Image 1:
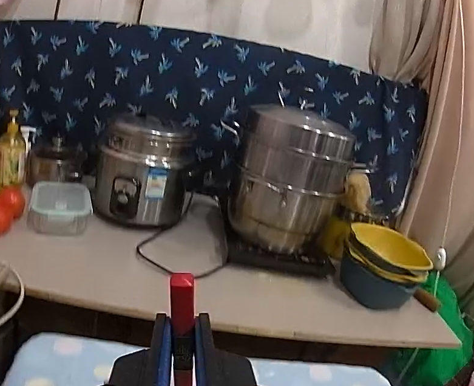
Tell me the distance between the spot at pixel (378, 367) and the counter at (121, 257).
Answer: about 76.1 centimetres
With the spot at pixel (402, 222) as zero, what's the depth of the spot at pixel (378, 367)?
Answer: about -24.8 centimetres
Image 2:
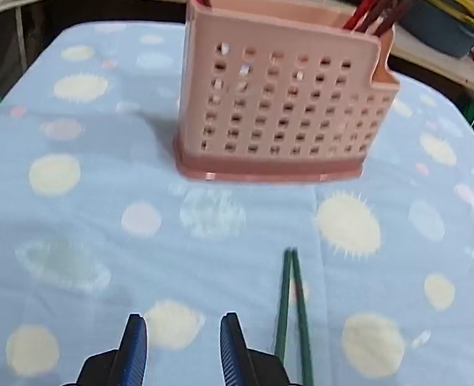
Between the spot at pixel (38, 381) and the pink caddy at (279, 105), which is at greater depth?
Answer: the pink caddy at (279, 105)
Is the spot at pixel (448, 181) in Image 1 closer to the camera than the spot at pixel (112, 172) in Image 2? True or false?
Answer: false
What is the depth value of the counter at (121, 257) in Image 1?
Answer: about 77.9 centimetres
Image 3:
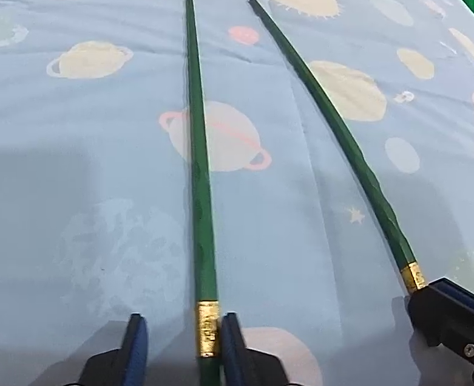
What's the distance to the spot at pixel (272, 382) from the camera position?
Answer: about 8.3 centimetres
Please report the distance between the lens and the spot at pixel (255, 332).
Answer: about 12.9 centimetres
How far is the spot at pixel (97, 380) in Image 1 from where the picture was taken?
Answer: about 48.8 centimetres
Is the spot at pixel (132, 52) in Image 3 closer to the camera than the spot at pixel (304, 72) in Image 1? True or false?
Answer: true
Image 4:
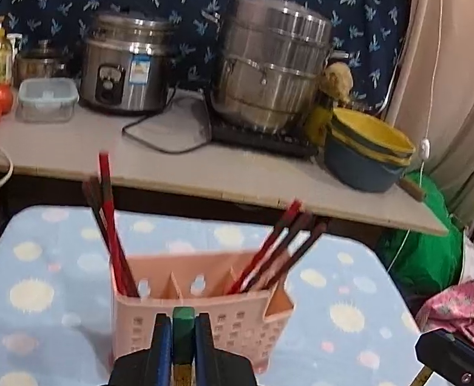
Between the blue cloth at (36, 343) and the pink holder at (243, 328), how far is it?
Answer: about 24.2 centimetres
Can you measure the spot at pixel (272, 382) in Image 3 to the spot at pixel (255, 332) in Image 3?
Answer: about 4.7 centimetres
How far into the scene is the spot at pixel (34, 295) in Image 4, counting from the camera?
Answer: about 42.1 centimetres
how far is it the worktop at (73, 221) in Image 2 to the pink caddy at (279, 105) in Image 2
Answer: about 17.8 centimetres
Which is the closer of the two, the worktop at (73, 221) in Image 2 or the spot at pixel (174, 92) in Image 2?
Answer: the worktop at (73, 221) in Image 2
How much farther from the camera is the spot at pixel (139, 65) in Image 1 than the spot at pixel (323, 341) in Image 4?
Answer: 56.9 centimetres
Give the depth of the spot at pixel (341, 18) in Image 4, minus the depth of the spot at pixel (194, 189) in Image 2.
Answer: 82.5 centimetres
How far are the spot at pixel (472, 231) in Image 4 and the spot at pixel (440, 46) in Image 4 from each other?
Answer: about 71.8 centimetres
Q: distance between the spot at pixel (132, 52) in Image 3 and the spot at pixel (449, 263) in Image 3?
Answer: about 20.1 centimetres
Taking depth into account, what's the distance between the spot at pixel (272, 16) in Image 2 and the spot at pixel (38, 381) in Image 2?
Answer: about 31.5 centimetres
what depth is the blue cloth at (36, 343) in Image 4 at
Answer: about 36.2 centimetres
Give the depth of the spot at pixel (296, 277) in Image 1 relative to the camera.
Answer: about 90.1 centimetres
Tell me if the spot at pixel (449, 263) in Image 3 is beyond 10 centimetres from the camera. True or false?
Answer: true
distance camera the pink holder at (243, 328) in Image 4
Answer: about 34.6 centimetres
